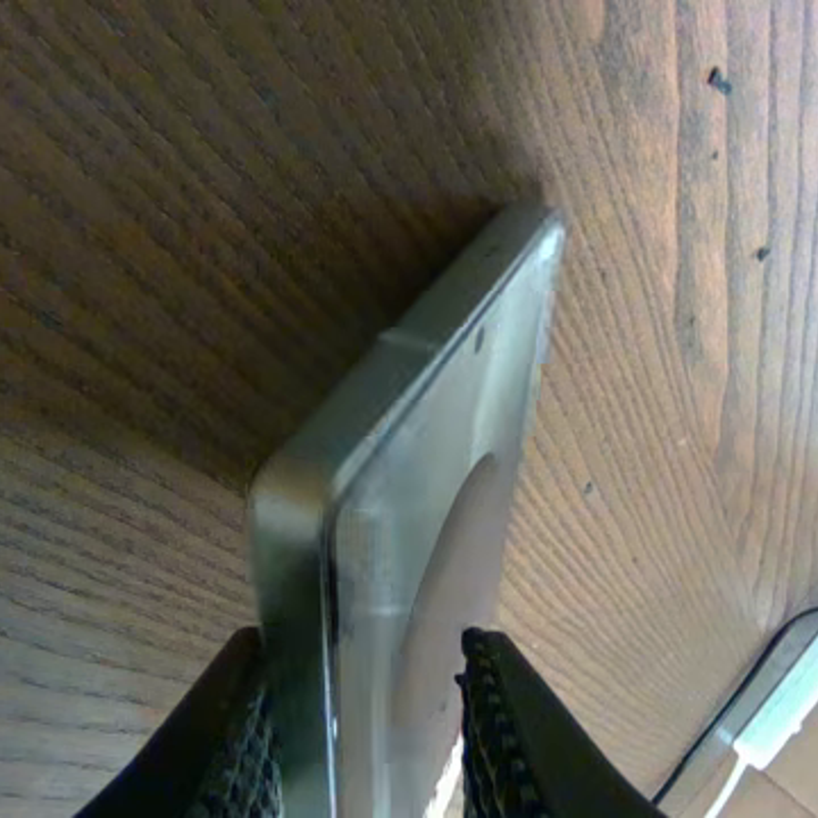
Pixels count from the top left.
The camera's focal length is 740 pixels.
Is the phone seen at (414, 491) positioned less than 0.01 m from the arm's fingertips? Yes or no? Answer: no
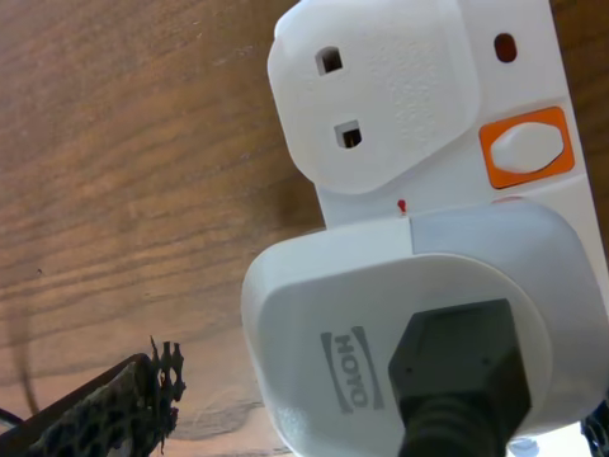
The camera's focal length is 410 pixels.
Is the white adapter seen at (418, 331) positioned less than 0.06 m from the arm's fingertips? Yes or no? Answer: yes
